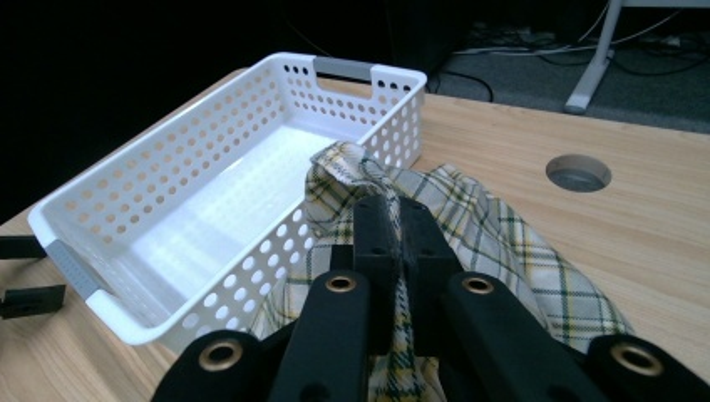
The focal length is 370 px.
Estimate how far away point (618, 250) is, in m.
0.26
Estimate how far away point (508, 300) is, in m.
0.07
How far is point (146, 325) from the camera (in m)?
0.20
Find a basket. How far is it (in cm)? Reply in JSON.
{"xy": [173, 231], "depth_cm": 36.2}
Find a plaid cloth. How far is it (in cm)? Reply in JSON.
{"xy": [521, 250], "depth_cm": 18.0}
